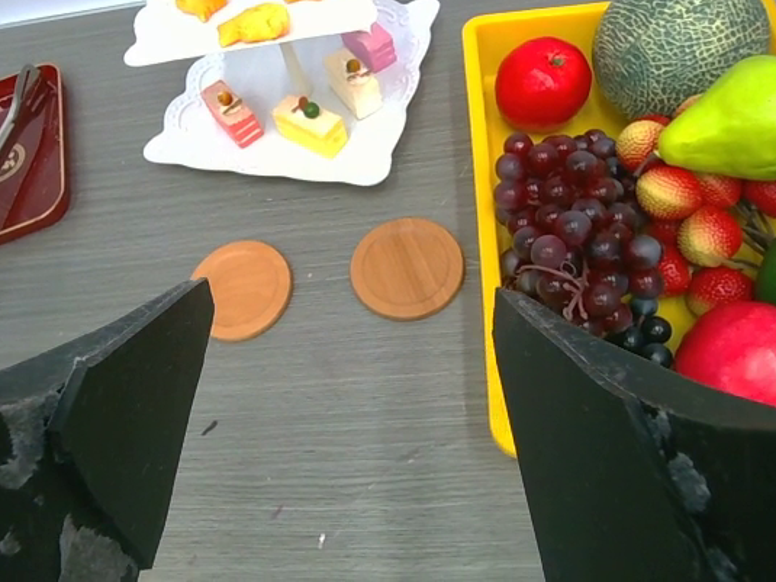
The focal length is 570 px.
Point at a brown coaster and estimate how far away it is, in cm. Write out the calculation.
Pixel: (406, 263)
Edges: (351, 269), (463, 269)
Span in the image = 463 - 351 = 112 px
True span ≈ 8.7 cm
Distance = focal length × true span / span in the image = 570 × 8.7 / 112 = 44.3 cm
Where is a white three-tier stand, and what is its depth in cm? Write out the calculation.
Pixel: (193, 135)
Edges: (138, 13), (429, 42)
Span in the image = √((429 - 138)² + (42 - 13)²) = 292 px
True span ≈ 26.9 cm
Distance = focal length × true span / span in the image = 570 × 26.9 / 292 = 52.5 cm
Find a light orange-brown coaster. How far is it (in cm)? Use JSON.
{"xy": [248, 273], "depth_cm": 47.0}
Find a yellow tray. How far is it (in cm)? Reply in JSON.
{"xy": [490, 37], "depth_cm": 50.5}
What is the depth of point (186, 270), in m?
0.488
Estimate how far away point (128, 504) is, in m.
0.101
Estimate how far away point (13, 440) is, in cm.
6.7
